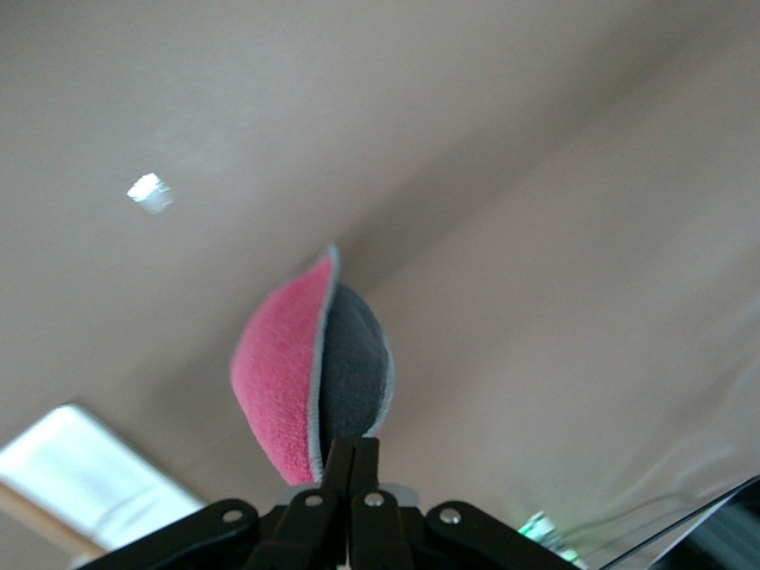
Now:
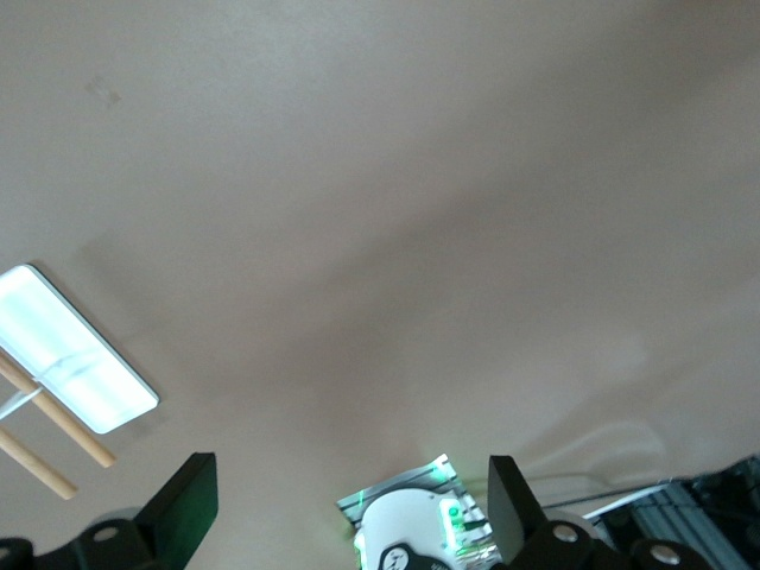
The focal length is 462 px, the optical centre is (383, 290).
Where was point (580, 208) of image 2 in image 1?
[630, 230]
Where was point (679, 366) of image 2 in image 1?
[736, 363]
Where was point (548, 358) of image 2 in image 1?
[622, 382]
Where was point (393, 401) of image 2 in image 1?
[484, 466]
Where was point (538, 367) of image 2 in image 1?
[615, 394]
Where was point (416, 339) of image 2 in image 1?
[499, 392]
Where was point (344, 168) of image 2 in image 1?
[412, 230]
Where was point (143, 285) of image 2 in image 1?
[206, 398]
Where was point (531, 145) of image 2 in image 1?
[580, 179]
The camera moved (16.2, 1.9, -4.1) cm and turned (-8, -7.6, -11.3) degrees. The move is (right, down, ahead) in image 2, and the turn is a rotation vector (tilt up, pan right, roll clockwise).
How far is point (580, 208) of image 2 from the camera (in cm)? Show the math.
Match in image 1: (630, 230)
Lens distortion: small
With the camera's turn undone = (630, 230) rotated by (8, 7.6, 11.3) degrees = (737, 217)
Disparity in x = 737 − 580 = 157 px
Pixels from centre = 737 − 383 = 354 px
Depth = (focal length × move right − pixels from centre × move ahead) ÷ disparity = (462 × 16.2 − 354 × (-4.1)) ÷ 157 = (7484.4 − (-1451.4)) ÷ 157 = 8935.8 ÷ 157 = 56.9 cm
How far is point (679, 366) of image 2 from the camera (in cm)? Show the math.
Match in image 1: (736, 363)
Lens distortion: small
With the camera's turn undone = (736, 363) rotated by (8, 7.6, 11.3) degrees = (816, 383)
Disparity in x = 816 − 679 = 137 px
Pixels from centre = 816 − 383 = 433 px
Depth = (focal length × move right − pixels from centre × move ahead) ÷ disparity = (462 × 16.2 − 433 × (-4.1)) ÷ 137 = (7484.4 − (-1775.3)) ÷ 137 = 9259.7 ÷ 137 = 67.6 cm
